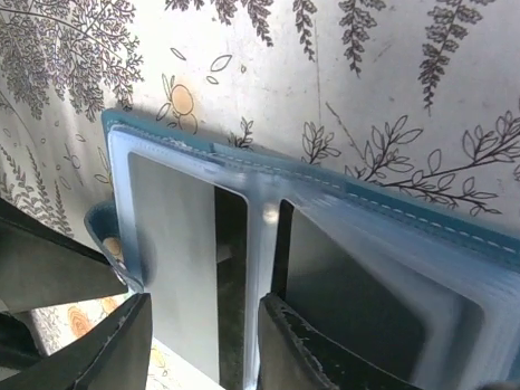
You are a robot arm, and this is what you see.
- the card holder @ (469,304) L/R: Right
